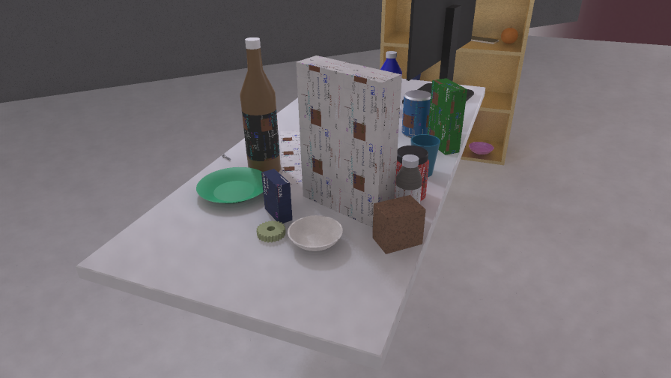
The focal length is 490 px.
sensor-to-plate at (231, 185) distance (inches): 42.4
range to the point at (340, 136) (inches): 35.3
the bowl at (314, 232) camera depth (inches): 36.2
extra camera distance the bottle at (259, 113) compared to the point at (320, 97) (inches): 5.9
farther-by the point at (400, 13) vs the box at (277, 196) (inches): 67.5
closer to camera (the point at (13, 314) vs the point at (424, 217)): point at (424, 217)
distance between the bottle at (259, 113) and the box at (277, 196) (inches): 8.7
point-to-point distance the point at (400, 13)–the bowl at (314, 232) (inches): 80.0
